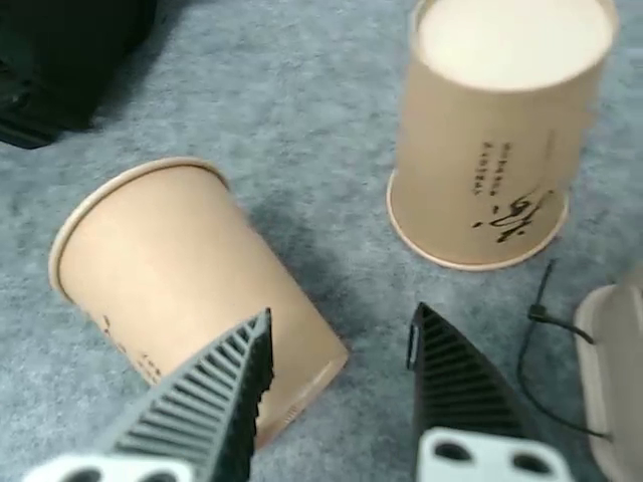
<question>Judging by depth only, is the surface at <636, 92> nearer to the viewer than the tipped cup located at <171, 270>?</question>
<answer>no</answer>
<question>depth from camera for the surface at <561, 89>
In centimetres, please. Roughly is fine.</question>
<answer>12 centimetres</answer>
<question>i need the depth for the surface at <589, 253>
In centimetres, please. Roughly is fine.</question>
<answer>18 centimetres</answer>
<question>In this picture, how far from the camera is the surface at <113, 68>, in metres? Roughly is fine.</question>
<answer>0.29 metres</answer>
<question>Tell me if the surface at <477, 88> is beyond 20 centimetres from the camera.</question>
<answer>no</answer>
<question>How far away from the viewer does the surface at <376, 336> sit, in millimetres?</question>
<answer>181 millimetres</answer>
